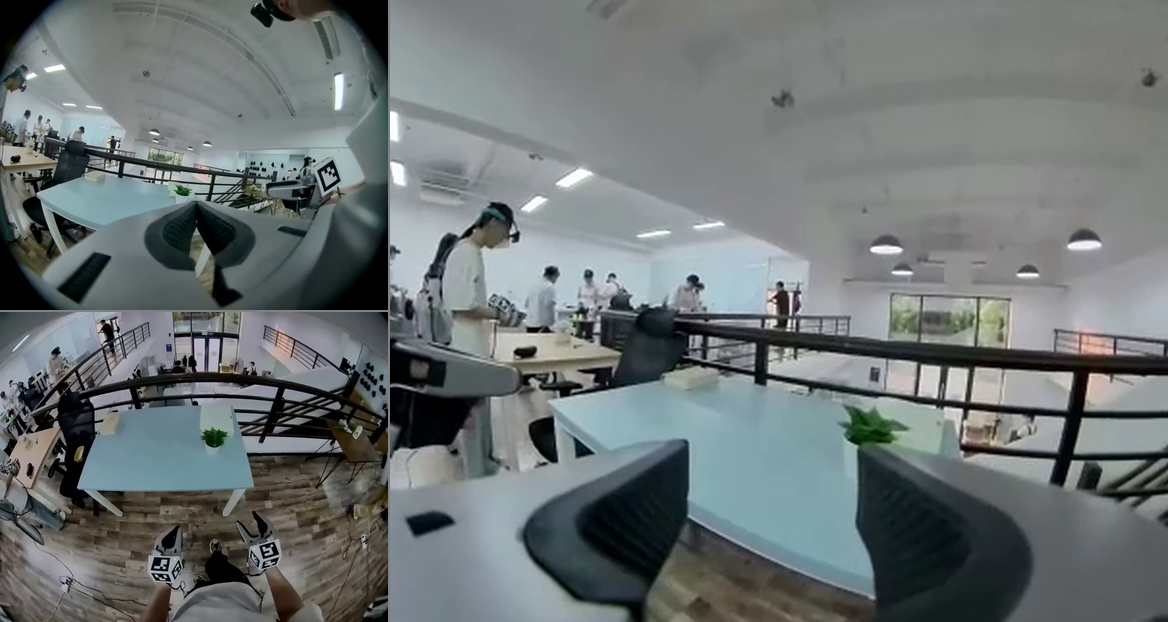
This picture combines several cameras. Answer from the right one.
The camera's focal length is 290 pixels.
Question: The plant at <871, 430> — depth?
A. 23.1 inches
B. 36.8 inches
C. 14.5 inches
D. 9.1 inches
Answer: A

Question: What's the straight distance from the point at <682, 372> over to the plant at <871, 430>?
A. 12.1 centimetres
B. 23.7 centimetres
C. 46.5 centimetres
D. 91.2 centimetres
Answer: D

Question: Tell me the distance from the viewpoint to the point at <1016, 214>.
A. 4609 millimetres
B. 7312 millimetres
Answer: A

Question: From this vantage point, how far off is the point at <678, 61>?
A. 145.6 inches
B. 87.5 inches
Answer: B

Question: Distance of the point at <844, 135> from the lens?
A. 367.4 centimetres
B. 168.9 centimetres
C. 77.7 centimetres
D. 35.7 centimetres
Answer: A

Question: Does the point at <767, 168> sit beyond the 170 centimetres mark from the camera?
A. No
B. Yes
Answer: B

